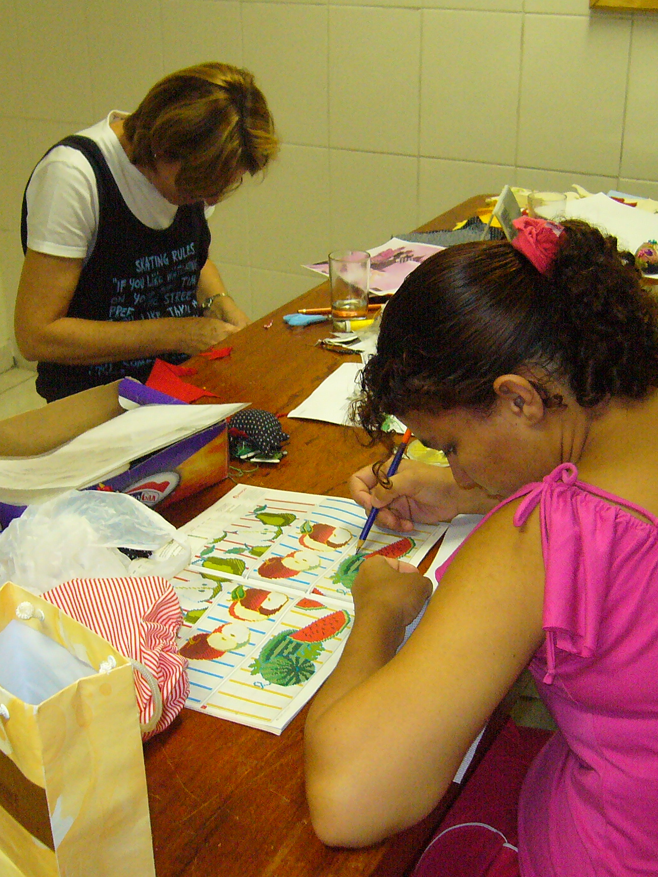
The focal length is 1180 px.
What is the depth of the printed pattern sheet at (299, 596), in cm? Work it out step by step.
Endpoints: (179, 529), (445, 529)
Real size ≈ 28.0 cm
Size in the image = 445 - 179 = 266 px
Distance from the camera = focal length * real size / size in the image = 1180 * 28.0 / 266 = 124.2 cm
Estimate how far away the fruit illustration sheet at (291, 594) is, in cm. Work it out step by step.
Endpoints: (179, 530), (445, 528)
Real size ≈ 28.0 cm
Size in the image = sqrt((445 - 179)^2 + (530 - 528)^2) = 266 px
Distance from the camera = focal length * real size / size in the image = 1180 * 28.0 / 266 = 124.2 cm
